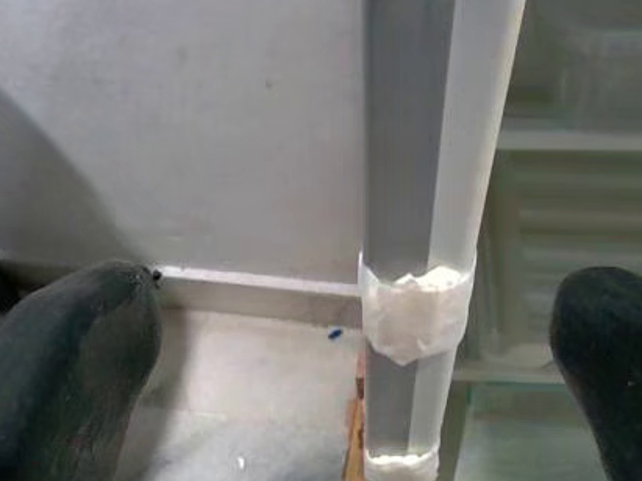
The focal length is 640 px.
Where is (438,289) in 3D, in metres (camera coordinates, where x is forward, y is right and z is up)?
(0.182, 0.034, -0.014)

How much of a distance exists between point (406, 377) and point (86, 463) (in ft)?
0.500

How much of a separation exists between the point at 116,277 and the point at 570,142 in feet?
0.657

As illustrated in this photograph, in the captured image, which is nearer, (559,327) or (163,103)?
(559,327)

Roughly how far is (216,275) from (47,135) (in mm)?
294

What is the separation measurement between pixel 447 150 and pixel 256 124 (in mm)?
586

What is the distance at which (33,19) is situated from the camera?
0.662 m

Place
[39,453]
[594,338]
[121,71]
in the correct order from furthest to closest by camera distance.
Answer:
[121,71]
[594,338]
[39,453]

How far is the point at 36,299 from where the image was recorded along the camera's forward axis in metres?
0.076

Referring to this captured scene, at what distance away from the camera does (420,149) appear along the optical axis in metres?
0.146

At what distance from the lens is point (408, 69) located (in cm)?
13.1

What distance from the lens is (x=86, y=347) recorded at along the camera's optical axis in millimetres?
72

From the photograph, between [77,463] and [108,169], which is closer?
[77,463]

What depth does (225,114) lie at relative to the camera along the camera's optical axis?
71.2 cm

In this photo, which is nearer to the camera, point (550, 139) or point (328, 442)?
point (550, 139)

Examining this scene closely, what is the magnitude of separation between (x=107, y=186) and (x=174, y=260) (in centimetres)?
14.9

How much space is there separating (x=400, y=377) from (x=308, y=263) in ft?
2.170

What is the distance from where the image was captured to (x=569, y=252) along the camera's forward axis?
392 millimetres

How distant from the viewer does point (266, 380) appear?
2.928 feet

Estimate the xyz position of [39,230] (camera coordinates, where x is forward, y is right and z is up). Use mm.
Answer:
(909, -405, 14)

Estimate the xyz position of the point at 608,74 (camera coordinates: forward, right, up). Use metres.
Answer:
(0.217, 0.098, 0.057)

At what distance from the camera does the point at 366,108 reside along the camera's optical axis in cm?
14.4

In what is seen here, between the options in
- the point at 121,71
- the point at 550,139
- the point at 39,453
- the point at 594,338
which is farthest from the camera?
the point at 121,71
